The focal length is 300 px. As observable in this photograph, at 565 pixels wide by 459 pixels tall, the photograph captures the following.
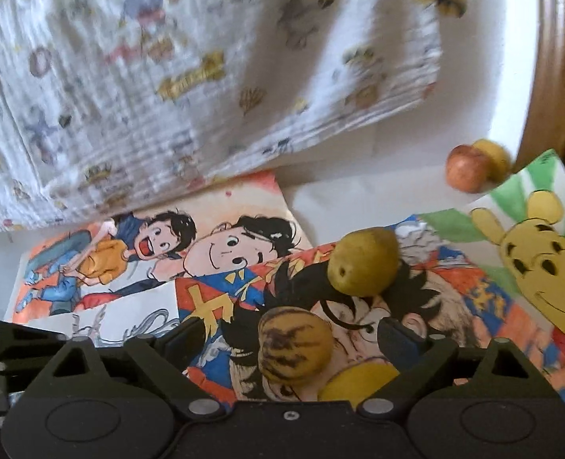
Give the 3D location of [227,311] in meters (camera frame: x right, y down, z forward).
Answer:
(-0.047, 0.068, 0.241)

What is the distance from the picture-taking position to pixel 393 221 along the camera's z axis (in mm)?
319

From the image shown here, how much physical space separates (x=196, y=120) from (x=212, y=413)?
27.9 centimetres

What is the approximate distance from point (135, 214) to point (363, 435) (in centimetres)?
37.5

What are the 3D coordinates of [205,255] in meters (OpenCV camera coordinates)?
(-0.079, 0.026, 0.299)

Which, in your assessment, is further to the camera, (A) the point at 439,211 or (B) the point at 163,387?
(A) the point at 439,211

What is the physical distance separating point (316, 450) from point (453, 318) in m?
0.21

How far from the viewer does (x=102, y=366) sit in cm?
6.4

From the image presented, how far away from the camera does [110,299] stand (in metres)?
0.26

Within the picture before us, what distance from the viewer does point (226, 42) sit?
233 mm

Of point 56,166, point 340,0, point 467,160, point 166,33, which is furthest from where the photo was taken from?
point 467,160

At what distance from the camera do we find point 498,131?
363 millimetres

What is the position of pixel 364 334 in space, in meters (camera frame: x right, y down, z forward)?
(0.064, 0.081, 0.214)

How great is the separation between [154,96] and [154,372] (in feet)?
0.87

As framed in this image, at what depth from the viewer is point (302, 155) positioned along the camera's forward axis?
1.182 feet

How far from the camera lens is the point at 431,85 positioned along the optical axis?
299 millimetres

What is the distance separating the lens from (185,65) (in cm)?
23.8

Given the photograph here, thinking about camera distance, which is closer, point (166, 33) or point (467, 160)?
point (166, 33)

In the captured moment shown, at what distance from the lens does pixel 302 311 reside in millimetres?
184

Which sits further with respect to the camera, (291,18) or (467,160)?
(467,160)

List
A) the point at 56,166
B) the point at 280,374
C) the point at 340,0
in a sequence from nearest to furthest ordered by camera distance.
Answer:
the point at 280,374, the point at 340,0, the point at 56,166

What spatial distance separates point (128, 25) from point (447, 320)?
38.3 cm

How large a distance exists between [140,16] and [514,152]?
50.8cm
